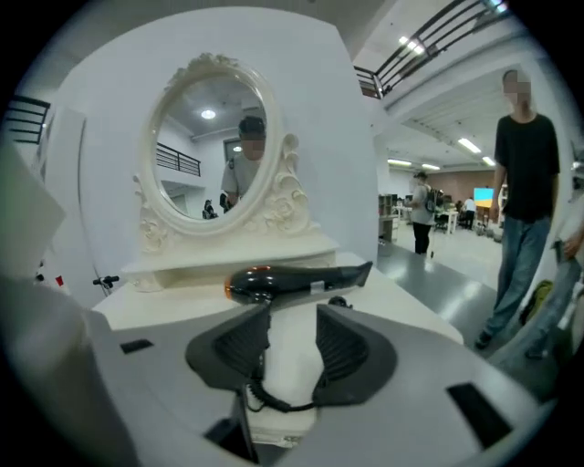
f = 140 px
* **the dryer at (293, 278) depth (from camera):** 249 mm
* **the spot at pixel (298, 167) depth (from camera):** 418 mm
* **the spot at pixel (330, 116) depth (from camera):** 404 mm
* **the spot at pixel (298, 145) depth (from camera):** 407 mm
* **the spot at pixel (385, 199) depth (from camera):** 3119 mm
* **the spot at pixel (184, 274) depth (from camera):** 380 mm
